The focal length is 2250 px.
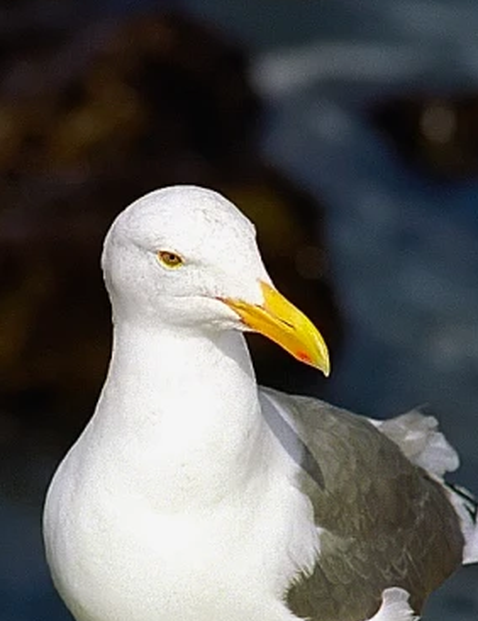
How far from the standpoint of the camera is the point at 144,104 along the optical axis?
13951mm

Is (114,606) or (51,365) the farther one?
(51,365)

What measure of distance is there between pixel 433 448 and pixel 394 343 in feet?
20.8

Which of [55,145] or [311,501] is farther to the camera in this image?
[55,145]

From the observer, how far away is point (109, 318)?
11526mm

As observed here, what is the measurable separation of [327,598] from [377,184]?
891cm

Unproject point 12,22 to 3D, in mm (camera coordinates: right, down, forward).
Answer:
(-1557, -1975, 15536)

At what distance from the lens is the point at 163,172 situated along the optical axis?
12845 millimetres

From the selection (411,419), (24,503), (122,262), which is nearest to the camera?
(122,262)

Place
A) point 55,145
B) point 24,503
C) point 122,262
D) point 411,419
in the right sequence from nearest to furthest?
1. point 122,262
2. point 411,419
3. point 24,503
4. point 55,145

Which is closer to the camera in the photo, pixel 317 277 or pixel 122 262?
pixel 122 262

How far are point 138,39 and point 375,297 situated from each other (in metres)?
2.58

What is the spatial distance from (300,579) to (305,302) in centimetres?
697

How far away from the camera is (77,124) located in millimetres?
13745

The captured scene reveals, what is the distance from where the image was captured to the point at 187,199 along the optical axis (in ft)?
15.8

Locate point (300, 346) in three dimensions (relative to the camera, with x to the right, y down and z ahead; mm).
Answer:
(131, 77, 4768)

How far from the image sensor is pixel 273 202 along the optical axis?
12.5 m

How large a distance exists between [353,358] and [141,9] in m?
4.44

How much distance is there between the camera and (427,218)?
44.8ft

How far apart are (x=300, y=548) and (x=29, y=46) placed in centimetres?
997

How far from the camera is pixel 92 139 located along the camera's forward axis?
44.9 feet

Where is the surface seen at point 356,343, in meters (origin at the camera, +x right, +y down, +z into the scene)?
(0.65, 0.18, 12.40)

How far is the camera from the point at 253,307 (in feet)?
15.6
